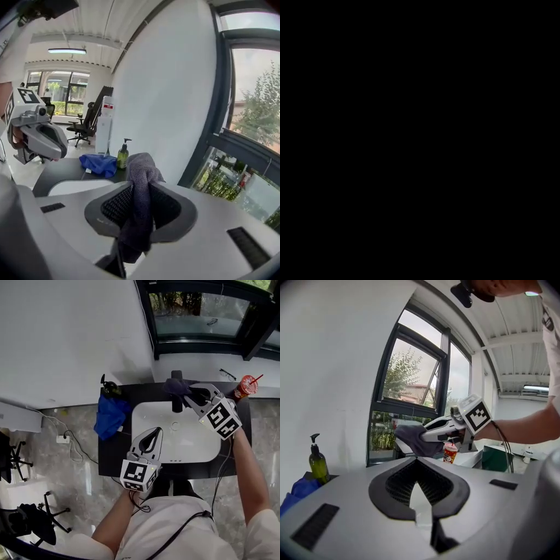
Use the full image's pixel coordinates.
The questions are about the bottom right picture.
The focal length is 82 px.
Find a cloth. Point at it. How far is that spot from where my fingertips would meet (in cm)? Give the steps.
Where the fingertips would meet: pixel (421, 455), depth ≈ 11.0 cm
Cloth: pixel (412, 436), depth ≈ 23.2 cm
Forward = object depth - fingertip depth = 23.2 - 11.0 = 12.2 cm
Right of the fingertips ≈ -1.8 cm
Down from the fingertips ≈ -0.1 cm
Total distance = sqrt(forward^2 + right^2 + down^2) = sqrt(12.2^2 + (-1.8)^2 + (-0.1)^2) = 12.3 cm
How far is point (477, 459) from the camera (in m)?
1.540
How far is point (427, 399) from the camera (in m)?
0.971
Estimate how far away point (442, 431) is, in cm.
20.4
